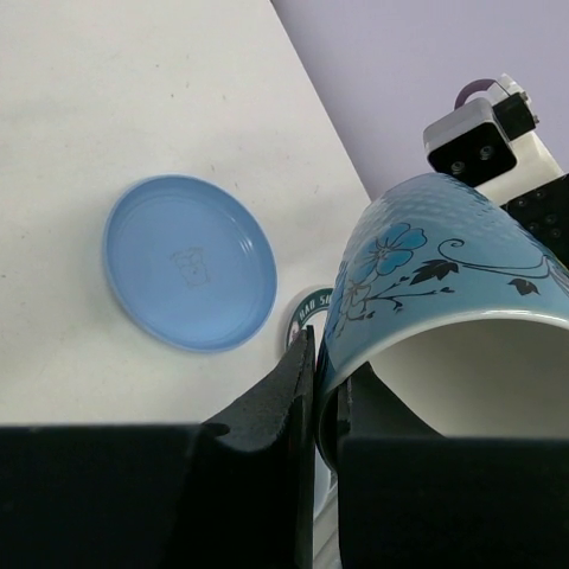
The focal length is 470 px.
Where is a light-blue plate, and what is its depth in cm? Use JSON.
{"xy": [191, 269], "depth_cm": 51.1}
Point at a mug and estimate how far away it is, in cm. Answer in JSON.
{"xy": [465, 314], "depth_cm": 9.8}
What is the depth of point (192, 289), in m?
0.505
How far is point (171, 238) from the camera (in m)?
0.503
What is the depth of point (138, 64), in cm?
54.9
